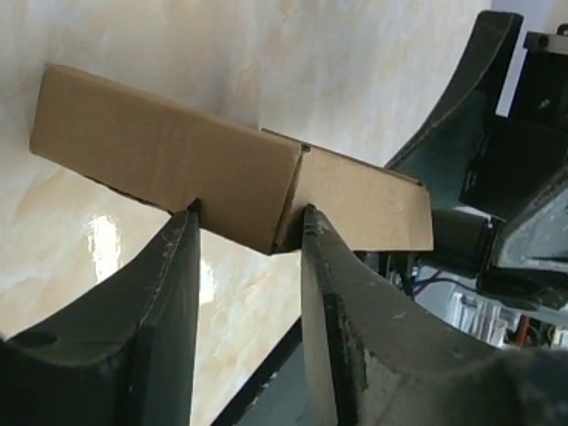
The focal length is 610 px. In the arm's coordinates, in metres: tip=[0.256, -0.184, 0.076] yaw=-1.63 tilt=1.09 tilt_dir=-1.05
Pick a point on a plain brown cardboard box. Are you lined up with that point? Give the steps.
Plain brown cardboard box: pixel (159, 152)
Spot straight below the gripper: (57, 170)
Error right in the picture ≈ -0.006 m (measured parallel to the ground, though from here the point appears right of the landing spot)
Error up in the picture ≈ 0.017 m
Picture right, in the arm's axes = (cos(yaw), sin(yaw)) = (cos(-1.63), sin(-1.63)) = (-0.059, -0.998)
Picture up, in the arm's axes = (-sin(yaw), cos(yaw)) = (0.998, -0.059)
Move = error right × picture right + error up × picture up = -0.006 × (-0.059, -0.998) + 0.017 × (0.998, -0.059) = (0.017, 0.005) m
New position = tip + move = (0.256, -0.184) + (0.017, 0.005) = (0.273, -0.179) m
Length of the move = √(0.017² + 0.005²) = 0.018 m
Lined up (within 0.02 m)? 0.018 < 0.02, so yes
